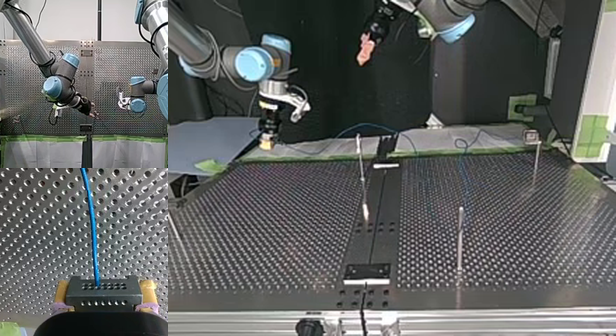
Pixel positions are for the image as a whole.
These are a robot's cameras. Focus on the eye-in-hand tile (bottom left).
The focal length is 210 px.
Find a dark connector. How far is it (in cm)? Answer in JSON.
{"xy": [102, 289], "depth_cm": 11.6}
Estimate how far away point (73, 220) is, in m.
0.32
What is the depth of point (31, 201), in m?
0.31
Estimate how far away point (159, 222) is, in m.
0.32
